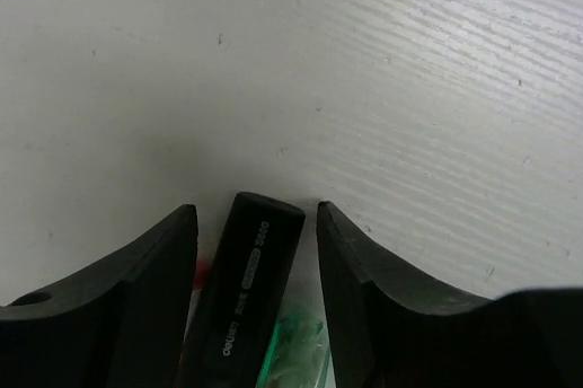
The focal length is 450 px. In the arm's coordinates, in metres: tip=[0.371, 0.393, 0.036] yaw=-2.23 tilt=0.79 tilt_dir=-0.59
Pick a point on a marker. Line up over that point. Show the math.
Marker: pixel (233, 320)
Going straight down, the gripper lands at: (257, 213)
Offset right in the picture ≈ -0.008 m
Offset up in the picture ≈ -0.035 m
Picture right, in the arm's axes = (cos(yaw), sin(yaw)) = (cos(-2.23), sin(-2.23)) = (-0.612, -0.790)
Picture up, in the arm's axes = (-sin(yaw), cos(yaw)) = (0.790, -0.612)
Move = offset right × picture right + offset up × picture up = -0.008 × (-0.612, -0.790) + (-0.035) × (0.790, -0.612) = (-0.023, 0.028) m
Target = tip + move = (0.371, 0.393) + (-0.023, 0.028) = (0.348, 0.421) m
Length of the move = √((-0.023)² + 0.028²) = 0.036 m
Already lined up (within 0.02 m)? 0.036 ≥ 0.02, so no
